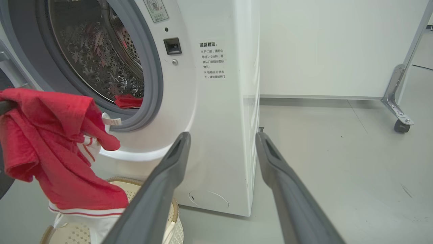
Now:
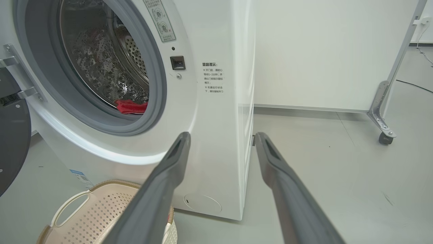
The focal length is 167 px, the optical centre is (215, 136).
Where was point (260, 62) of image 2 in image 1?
[266, 49]
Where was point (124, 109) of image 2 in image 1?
[122, 104]
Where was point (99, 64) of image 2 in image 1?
[97, 58]
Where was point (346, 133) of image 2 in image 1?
[359, 122]
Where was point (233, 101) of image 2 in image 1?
[237, 87]
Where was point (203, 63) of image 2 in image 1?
[200, 44]
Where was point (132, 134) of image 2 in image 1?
[131, 129]
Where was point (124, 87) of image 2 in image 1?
[124, 82]
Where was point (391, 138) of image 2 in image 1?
[408, 126]
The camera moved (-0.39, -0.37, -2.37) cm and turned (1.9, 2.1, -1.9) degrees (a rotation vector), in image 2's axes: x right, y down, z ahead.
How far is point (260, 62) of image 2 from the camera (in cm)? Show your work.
Match in image 1: (266, 49)
Lens distortion: small
Corrected for the turn = (266, 49) rotated by (-1.9, -2.1, 1.9) degrees = (261, 58)
Disparity in y = 58 - 62 = -4 px, too small to triangulate
Estimated depth ≈ 69.4 cm
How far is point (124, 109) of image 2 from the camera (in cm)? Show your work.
Match in image 1: (122, 104)
Lens distortion: small
Corrected for the turn = (122, 104) rotated by (-1.9, -2.1, 1.9) degrees = (115, 106)
Disparity in x = 115 - 124 = -9 px, too small to triangulate
Estimated depth ≈ 38.0 cm
